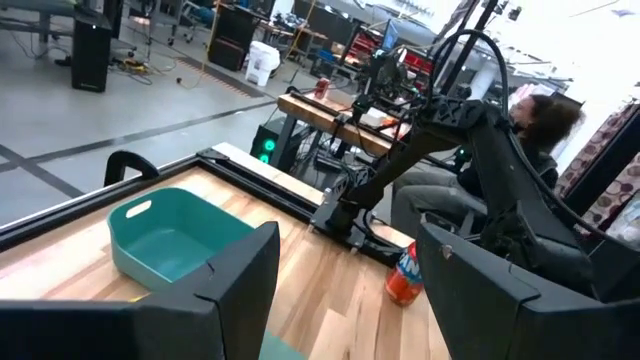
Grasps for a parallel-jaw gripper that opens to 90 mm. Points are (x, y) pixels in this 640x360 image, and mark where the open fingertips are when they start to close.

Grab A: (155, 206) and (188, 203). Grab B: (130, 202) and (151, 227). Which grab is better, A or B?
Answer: B

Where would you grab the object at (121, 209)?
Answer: [[104, 270], [139, 250]]

